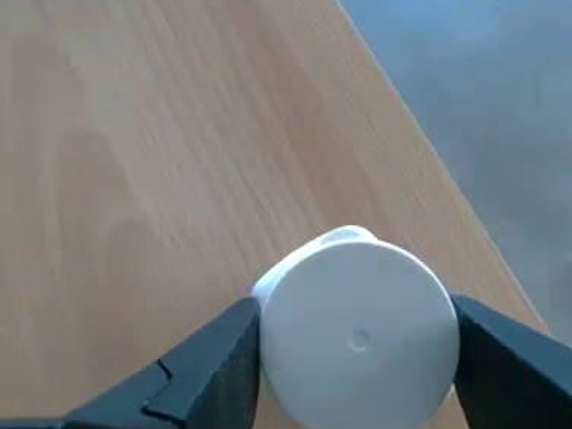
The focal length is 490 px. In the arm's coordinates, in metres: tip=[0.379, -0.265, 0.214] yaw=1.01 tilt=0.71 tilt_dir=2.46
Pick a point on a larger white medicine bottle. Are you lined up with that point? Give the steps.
Larger white medicine bottle: at (353, 335)
Where the gripper would land if it went straight down: (360, 317)
Error right in the picture ≈ -0.004 m
Error up in the picture ≈ -0.006 m
Picture right, in the arm's axes = (cos(yaw), sin(yaw)) = (cos(1.01), sin(1.01)) = (0.532, 0.847)
Picture up, in the arm's axes = (-sin(yaw), cos(yaw)) = (-0.847, 0.532)
Move = error right × picture right + error up × picture up = -0.004 × (0.532, 0.847) + (-0.006) × (-0.847, 0.532) = (0.003, -0.007) m
New position = tip + move = (0.379, -0.265) + (0.003, -0.007) = (0.382, -0.272) m
Length of the move = √(0.003² + (-0.007)²) = 0.008 m
Lined up (within 0.02 m)? 0.008 < 0.02, so yes
